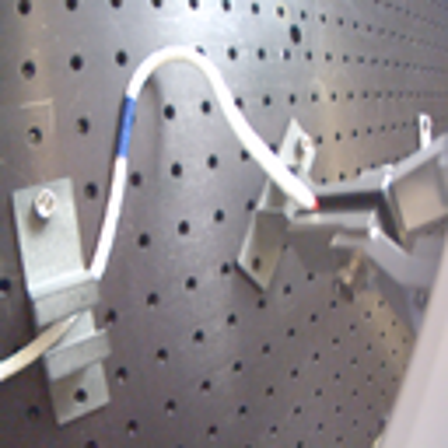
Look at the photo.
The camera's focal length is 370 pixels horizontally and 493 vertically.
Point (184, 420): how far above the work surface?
approx. 0.0 cm

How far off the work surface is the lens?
approx. 18.6 cm

